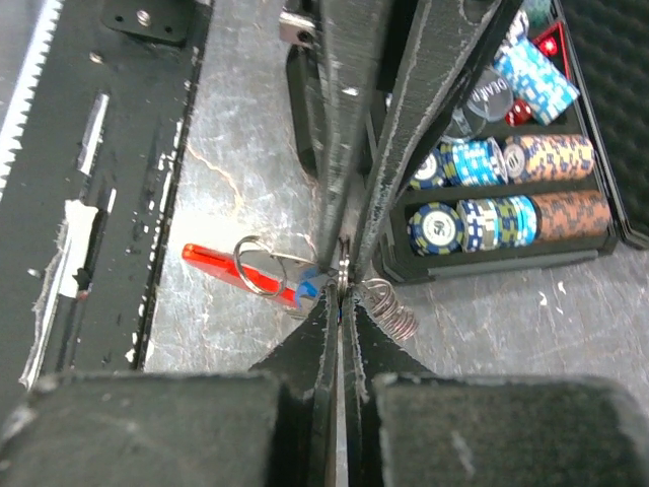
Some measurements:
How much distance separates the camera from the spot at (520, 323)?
38.0 cm

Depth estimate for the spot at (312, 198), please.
37.6 cm

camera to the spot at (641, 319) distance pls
40.1 cm

